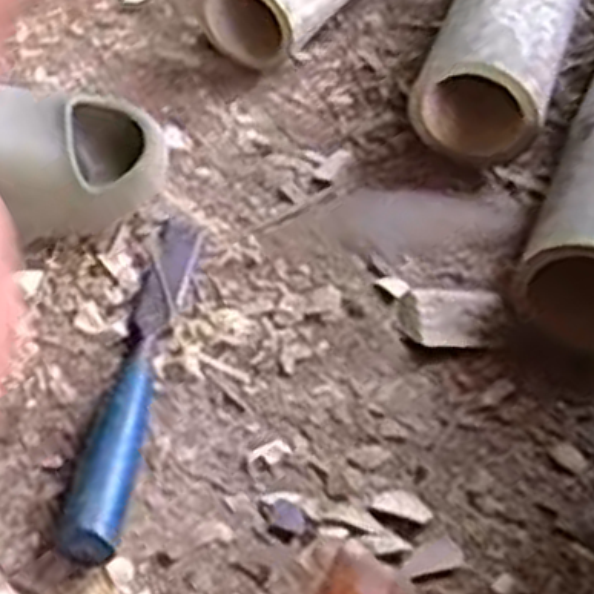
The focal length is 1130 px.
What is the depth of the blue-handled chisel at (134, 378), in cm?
56.8
